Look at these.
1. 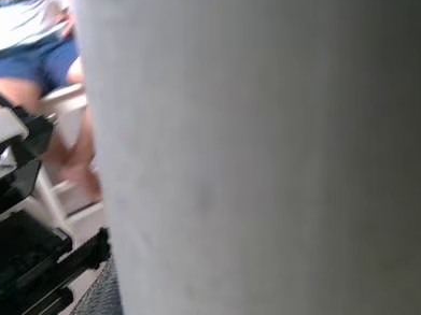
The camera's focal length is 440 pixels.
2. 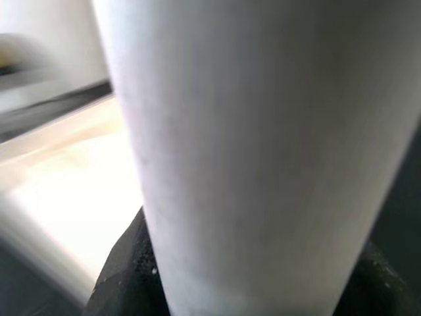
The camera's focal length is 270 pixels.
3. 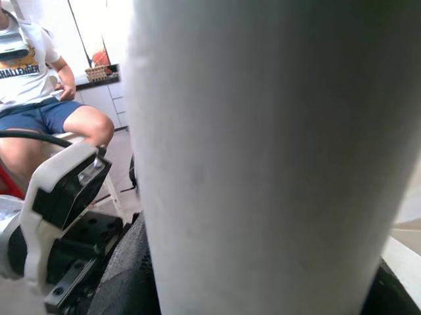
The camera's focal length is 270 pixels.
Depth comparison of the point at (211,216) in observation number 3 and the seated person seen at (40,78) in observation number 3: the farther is the seated person seen at (40,78) in observation number 3.
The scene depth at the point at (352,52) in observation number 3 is 1.6 inches.
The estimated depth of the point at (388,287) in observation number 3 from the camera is 2.5 inches.
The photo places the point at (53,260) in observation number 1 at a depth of 8.2 inches.
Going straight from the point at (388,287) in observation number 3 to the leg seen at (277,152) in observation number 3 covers 1.9 inches.
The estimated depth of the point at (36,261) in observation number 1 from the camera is 8.0 inches.
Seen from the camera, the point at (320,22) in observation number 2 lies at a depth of 1.4 inches.
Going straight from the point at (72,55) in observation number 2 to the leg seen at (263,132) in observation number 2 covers 38.7 inches.
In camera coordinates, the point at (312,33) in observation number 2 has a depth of 1.5 inches.
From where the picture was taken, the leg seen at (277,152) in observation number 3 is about 1.8 inches away.
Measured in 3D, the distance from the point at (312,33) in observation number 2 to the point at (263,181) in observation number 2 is 1.0 inches.
